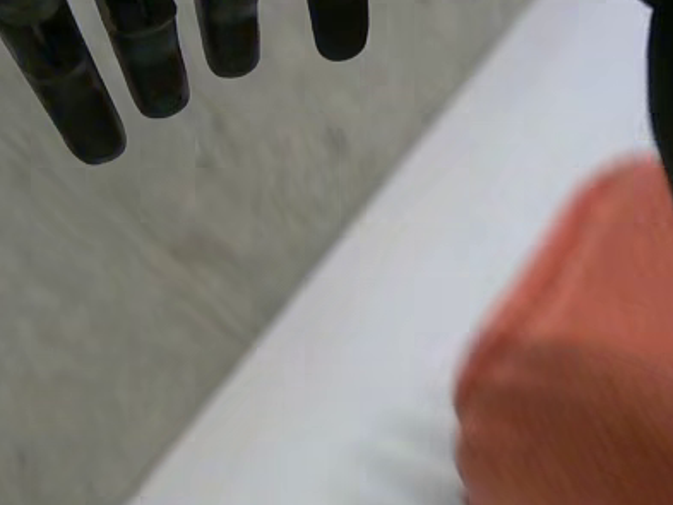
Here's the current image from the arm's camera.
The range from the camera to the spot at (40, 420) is 58.3 cm.
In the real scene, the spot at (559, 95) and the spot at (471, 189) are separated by 10.3 cm, point to point.
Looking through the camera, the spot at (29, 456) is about 57.9 cm away.
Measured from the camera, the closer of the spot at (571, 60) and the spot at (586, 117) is the spot at (586, 117).
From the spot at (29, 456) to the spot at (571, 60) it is 57.6 cm.
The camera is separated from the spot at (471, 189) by 53.5 cm.
